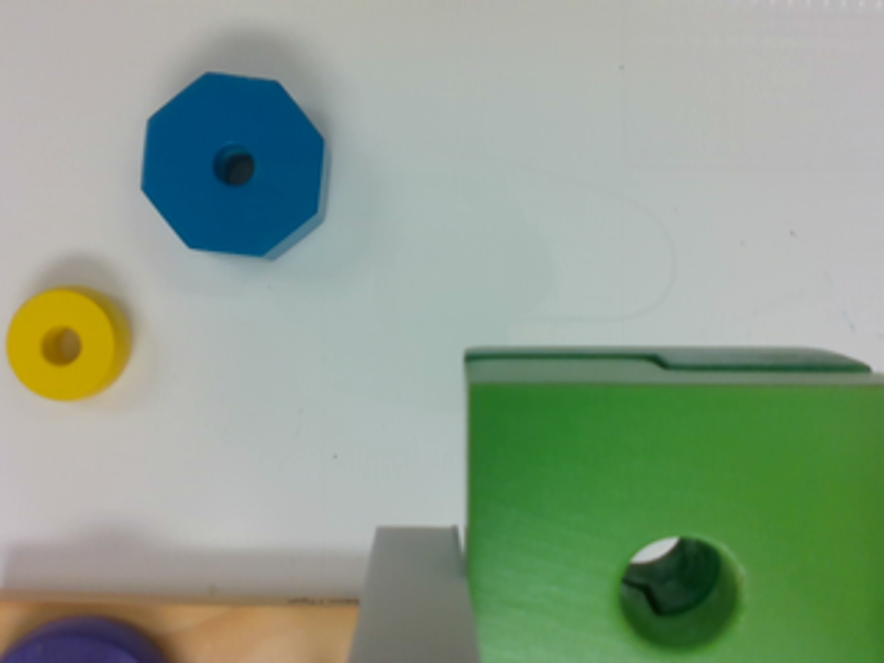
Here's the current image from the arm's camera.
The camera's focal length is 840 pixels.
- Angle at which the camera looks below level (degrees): 88
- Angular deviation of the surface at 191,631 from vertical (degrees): 89
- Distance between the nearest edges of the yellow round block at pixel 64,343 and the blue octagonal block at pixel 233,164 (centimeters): 4
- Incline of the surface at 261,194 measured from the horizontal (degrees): 1
